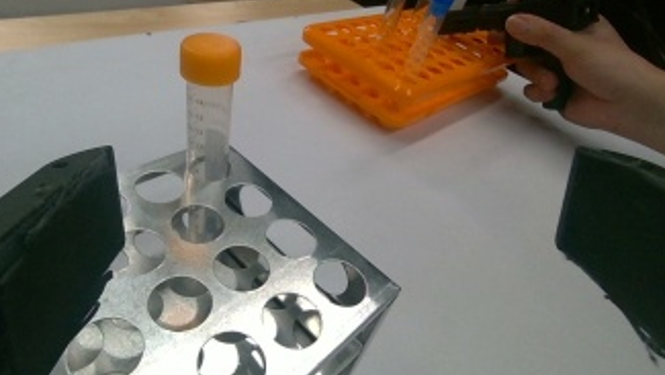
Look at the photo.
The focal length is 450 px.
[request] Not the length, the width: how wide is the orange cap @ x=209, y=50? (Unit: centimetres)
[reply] approximately 2.0 centimetres
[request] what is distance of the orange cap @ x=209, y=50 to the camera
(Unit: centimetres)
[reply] approximately 14.7 centimetres
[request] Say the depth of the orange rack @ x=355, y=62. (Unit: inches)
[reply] approximately 14.7 inches
